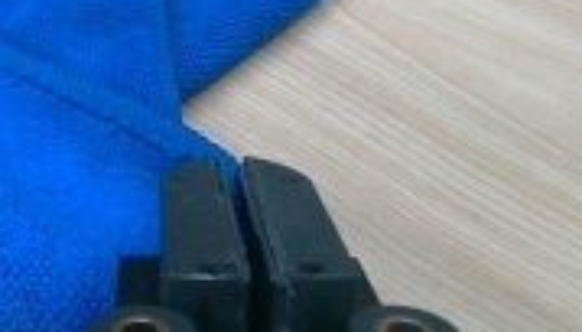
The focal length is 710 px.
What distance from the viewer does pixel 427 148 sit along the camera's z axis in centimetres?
21.0

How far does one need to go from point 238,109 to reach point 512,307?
90mm

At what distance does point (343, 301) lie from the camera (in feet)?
0.258

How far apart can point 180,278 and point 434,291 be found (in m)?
0.121

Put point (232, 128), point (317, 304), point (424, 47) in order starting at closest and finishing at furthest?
1. point (317, 304)
2. point (232, 128)
3. point (424, 47)

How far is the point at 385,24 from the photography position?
23.5 centimetres

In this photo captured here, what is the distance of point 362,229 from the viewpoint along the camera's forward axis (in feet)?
0.635

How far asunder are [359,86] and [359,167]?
29mm

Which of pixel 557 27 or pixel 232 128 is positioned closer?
pixel 232 128

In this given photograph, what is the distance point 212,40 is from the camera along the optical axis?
21.2 centimetres

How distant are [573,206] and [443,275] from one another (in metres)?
0.043

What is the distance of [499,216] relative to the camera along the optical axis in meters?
0.200

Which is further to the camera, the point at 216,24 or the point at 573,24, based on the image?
the point at 573,24

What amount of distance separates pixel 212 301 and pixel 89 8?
0.150 metres

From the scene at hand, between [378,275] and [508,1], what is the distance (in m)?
0.110

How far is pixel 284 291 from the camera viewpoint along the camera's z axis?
0.254 ft

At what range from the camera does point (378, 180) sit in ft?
0.664

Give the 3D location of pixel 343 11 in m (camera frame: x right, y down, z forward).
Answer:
(0.016, -0.050, 0.237)

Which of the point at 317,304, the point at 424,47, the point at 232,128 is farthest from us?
the point at 424,47

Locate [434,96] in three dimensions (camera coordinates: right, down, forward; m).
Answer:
(0.041, -0.021, 0.221)

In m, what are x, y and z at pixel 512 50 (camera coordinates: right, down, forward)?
(0.067, -0.036, 0.233)

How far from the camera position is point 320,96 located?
0.217 meters

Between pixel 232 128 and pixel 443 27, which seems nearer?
pixel 232 128
